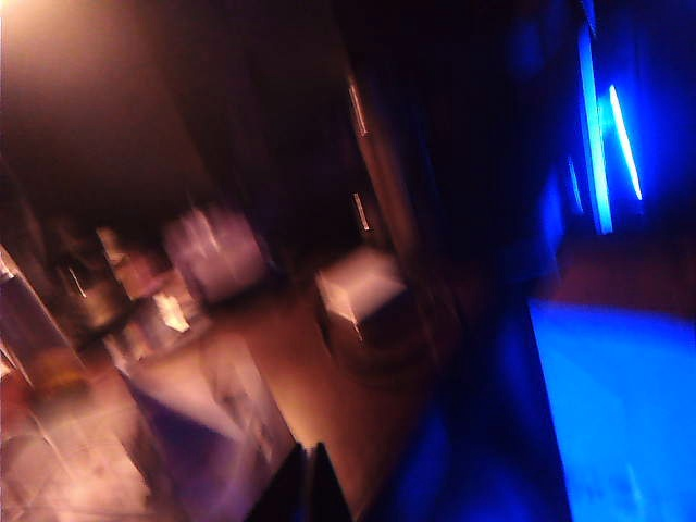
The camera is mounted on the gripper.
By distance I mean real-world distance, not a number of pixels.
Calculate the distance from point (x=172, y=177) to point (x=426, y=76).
52.6cm

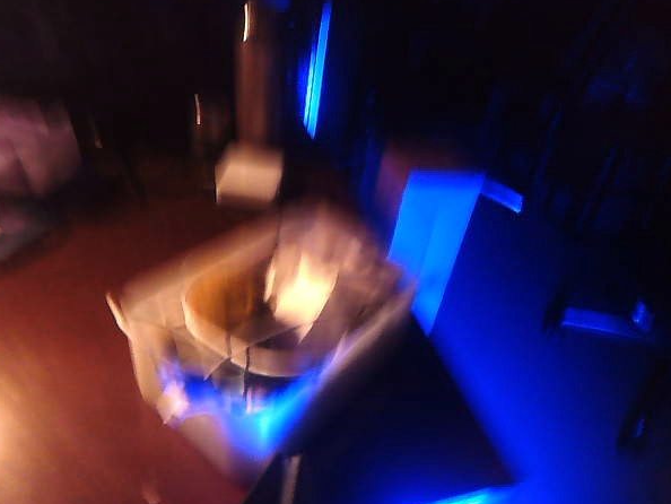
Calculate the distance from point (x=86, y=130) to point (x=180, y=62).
18.9cm

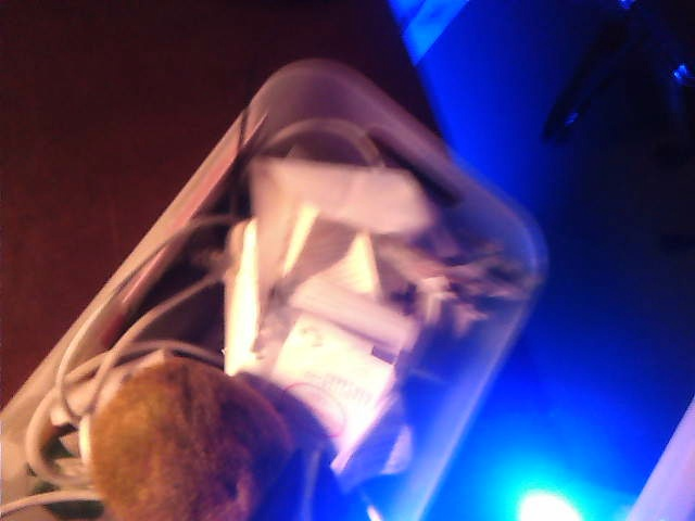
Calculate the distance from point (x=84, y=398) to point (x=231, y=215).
9.1cm

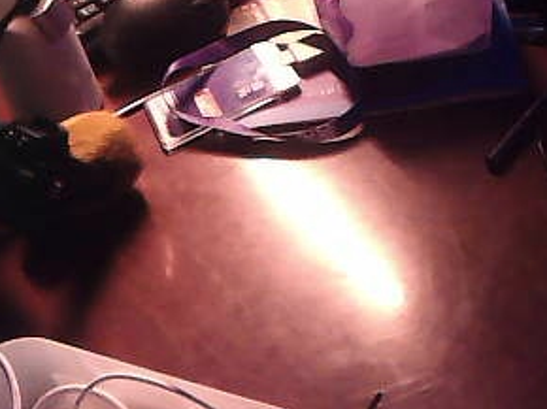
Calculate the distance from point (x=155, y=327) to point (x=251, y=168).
13.0cm

